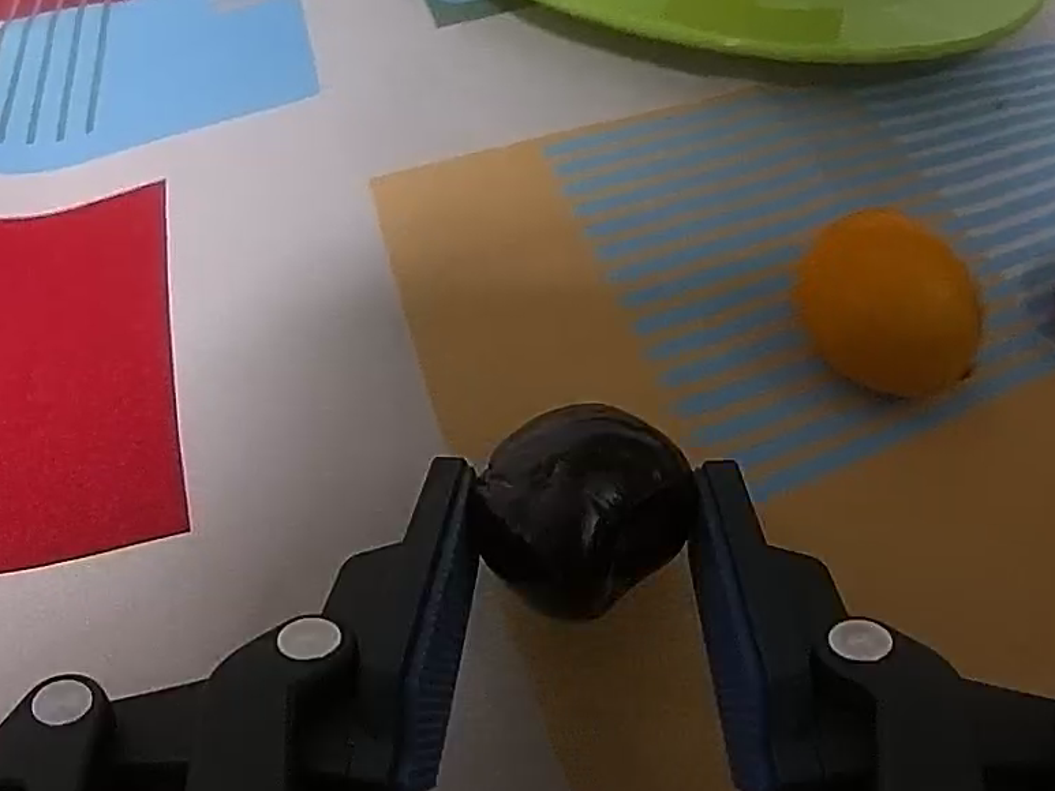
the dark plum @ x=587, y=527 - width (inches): 1.2
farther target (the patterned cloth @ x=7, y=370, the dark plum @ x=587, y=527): patterned cloth
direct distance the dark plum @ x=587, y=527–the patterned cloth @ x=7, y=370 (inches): 5.3
